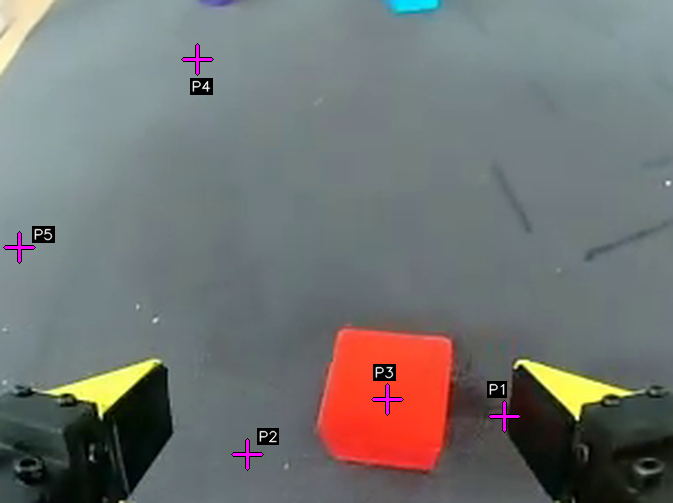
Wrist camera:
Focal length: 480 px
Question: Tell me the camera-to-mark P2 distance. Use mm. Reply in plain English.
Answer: Approximately 135 millimetres.

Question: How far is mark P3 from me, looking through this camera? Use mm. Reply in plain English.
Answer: It's roughly 110 millimetres from the lens.

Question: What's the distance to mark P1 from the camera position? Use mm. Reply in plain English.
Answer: Depth: 131 millimetres.

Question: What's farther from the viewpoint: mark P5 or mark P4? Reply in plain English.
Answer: Mark P4 lies farther out.

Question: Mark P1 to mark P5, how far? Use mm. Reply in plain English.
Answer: They're about 224 millimetres apart.

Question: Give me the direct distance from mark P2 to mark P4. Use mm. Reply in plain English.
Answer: I'd say 237 millimetres.

